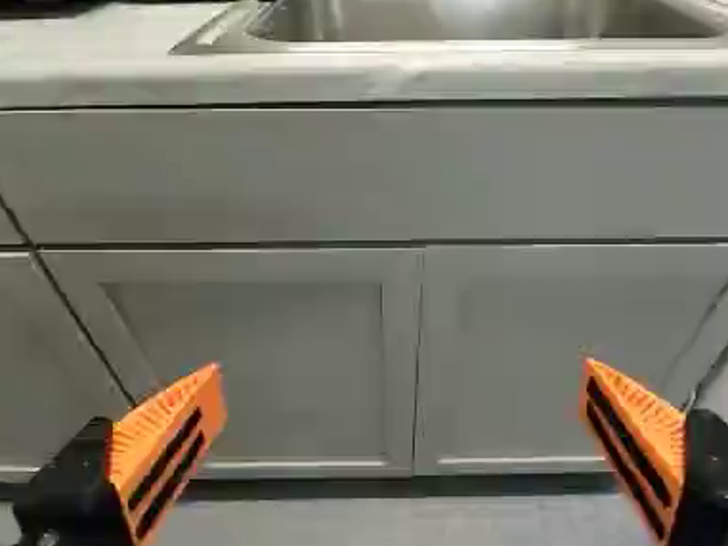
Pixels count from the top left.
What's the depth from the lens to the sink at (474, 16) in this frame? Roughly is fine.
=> Looks like 77 centimetres.
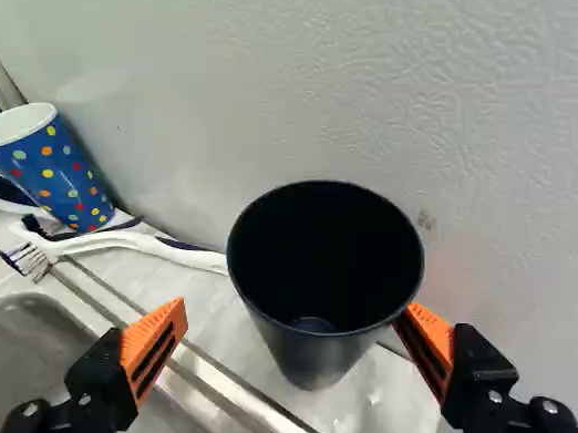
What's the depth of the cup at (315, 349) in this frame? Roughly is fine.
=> Looks like 11 centimetres.
